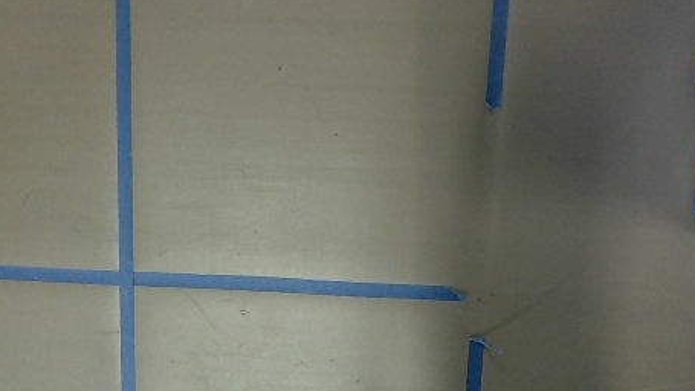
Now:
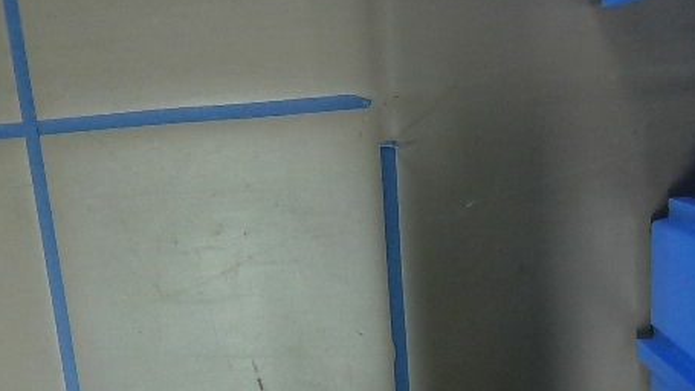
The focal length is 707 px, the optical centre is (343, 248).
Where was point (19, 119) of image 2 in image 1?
[116, 268]
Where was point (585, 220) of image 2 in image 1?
out of view
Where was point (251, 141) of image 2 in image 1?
[342, 318]
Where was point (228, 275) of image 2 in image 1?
out of view
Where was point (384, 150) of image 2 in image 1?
[472, 344]
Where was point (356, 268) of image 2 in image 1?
out of view
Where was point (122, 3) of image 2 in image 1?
[234, 173]
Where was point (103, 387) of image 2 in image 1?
out of view
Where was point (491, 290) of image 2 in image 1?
out of view
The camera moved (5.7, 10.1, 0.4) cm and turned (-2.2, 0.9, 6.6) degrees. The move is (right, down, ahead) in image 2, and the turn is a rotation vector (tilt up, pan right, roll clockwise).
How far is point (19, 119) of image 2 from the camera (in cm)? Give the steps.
In image 1: (116, 268)
Lens distortion: small
With the camera's turn undone = (116, 268) rotated by (2.2, -0.9, -6.6) degrees = (106, 268)
Shift in y = 268 - 119 = 149 px
Pixels from centre = 268 - 248 = 20 px
Depth = (focal length * move down - pixels from centre * move ahead) / shift = (707 * 10.1 - 20 * 0.4) / 149 = (7140.7 - 8) / 149 = 7132.7 / 149 = 47.9 cm
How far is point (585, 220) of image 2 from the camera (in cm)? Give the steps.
In image 1: out of view, so can't triangulate
Depth ≈ 47.3 cm
